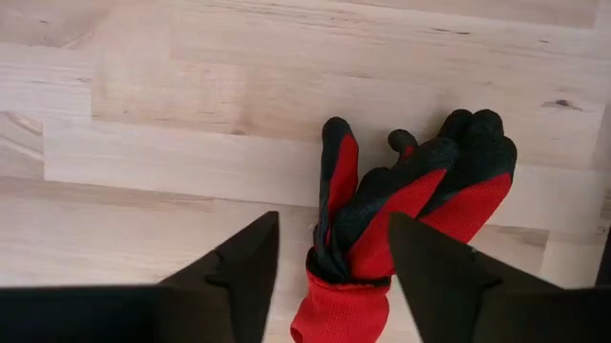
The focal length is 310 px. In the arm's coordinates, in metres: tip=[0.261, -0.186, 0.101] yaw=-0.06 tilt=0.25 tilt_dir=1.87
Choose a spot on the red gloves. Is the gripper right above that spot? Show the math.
Red gloves: pixel (377, 236)
Going straight down, the gripper lands at: (336, 194)
Gap right in the picture ≈ 0.021 m
Gap up in the picture ≈ -0.020 m
Picture right, in the arm's axes = (cos(yaw), sin(yaw)) = (cos(-0.06), sin(-0.06)) = (0.998, -0.060)
Picture up, in the arm's axes = (-sin(yaw), cos(yaw)) = (0.060, 0.998)
Move = gap right × picture right + gap up × picture up = 0.021 × (0.998, -0.060) + (-0.020) × (0.060, 0.998) = (0.020, -0.021) m
New position = tip + move = (0.261, -0.186) + (0.020, -0.021) = (0.281, -0.207) m
Length of the move = √(0.020² + (-0.021)²) = 0.029 m
Lined up (within 0.02 m)? 0.029 ≥ 0.02, so no
